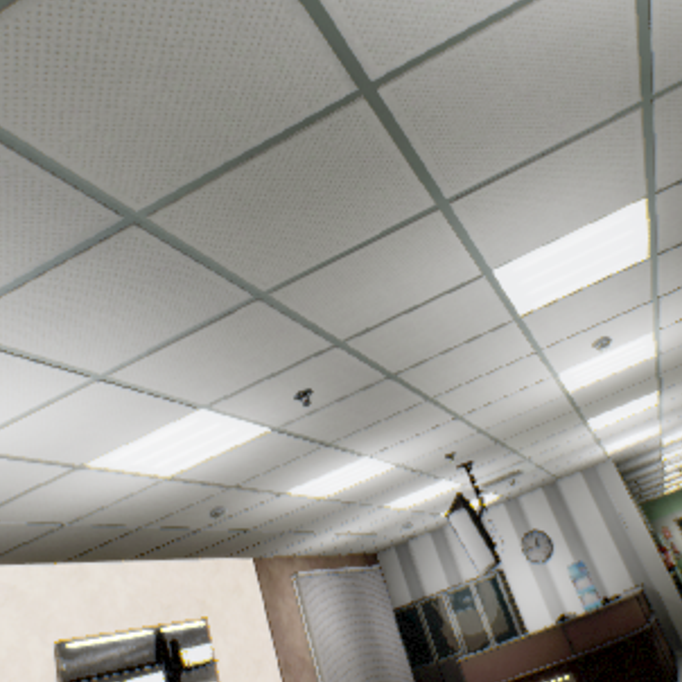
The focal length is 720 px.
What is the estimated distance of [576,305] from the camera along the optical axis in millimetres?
5287

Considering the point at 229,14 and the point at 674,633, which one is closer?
the point at 229,14

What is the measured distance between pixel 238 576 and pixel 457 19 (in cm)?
917

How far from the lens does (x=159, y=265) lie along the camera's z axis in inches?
121

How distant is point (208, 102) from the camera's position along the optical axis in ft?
7.44

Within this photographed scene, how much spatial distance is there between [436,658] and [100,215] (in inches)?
517

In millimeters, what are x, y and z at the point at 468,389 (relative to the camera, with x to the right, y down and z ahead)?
(1113, 383, 6398)

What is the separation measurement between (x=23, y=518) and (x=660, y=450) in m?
13.4

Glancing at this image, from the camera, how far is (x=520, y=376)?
21.5 ft

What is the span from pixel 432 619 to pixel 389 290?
1153 cm

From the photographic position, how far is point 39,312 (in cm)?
311

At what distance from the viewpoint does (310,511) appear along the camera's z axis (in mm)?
9066

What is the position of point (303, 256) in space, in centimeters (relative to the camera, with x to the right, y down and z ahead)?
(-17, -41, 337)

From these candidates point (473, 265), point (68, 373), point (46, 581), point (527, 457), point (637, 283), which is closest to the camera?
point (68, 373)

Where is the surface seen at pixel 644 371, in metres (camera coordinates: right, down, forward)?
(3.34, 0.29, 8.04)

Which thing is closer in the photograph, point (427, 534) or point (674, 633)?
point (674, 633)

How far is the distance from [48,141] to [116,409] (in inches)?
94.1

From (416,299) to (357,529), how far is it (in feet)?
26.2

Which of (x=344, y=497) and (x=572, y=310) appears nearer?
(x=572, y=310)

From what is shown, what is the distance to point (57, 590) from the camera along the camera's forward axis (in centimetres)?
723

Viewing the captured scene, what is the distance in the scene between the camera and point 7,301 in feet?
9.71

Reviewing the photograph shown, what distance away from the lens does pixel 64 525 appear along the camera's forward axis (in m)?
6.23

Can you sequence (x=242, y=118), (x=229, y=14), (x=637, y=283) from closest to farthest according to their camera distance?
(x=229, y=14) < (x=242, y=118) < (x=637, y=283)
